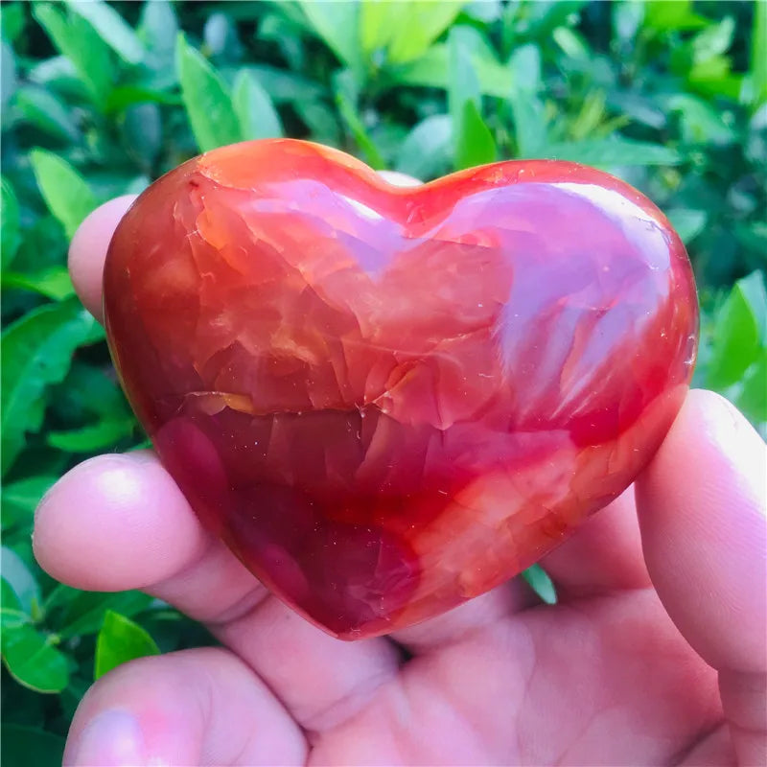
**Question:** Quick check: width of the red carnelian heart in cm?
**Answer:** approx. 7.0 centimetres

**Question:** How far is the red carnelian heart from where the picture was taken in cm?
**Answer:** approx. 15.6 centimetres

